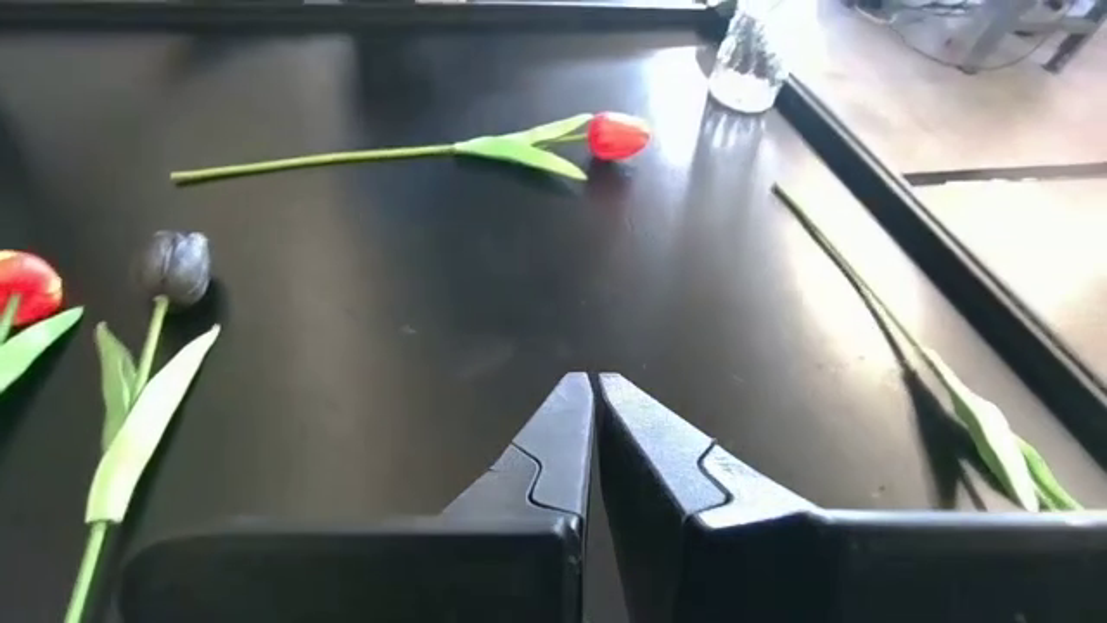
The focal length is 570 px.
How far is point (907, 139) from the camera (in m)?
2.22
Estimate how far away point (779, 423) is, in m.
0.31
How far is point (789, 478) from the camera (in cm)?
28.8
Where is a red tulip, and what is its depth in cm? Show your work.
Location: (618, 134)
Edges: (585, 136), (651, 136)
Span in the image = 651 - 585 = 66 px
True span: about 5.0 cm
Depth = focal length * true span / span in the image = 570 * 5.0 / 66 = 43.2 cm
